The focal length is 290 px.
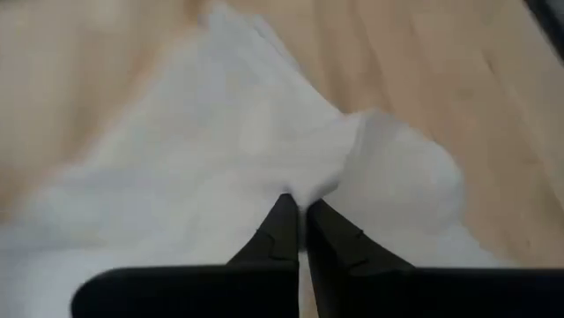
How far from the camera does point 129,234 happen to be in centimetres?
25.0

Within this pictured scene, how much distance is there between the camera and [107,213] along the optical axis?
0.258m

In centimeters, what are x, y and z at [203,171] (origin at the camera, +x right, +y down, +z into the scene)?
(-7.5, 0.9, 26.4)

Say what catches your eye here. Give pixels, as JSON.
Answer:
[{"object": "white garment", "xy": [310, 191]}]

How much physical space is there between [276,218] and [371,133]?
0.193 meters

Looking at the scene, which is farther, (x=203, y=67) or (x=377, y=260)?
(x=203, y=67)

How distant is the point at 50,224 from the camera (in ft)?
0.834

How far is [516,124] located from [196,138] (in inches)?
11.26

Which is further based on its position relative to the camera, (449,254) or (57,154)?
(57,154)

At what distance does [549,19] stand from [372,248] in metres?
0.341

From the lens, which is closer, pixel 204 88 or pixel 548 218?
pixel 548 218

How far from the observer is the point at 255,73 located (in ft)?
0.957

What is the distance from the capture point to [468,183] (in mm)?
230

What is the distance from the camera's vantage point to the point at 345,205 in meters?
0.231

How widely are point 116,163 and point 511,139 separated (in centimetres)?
35.5

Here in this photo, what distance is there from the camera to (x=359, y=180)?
23.7 cm

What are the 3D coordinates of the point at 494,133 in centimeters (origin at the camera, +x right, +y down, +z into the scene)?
(17.9, -2.4, 24.0)

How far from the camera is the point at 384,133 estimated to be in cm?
25.4
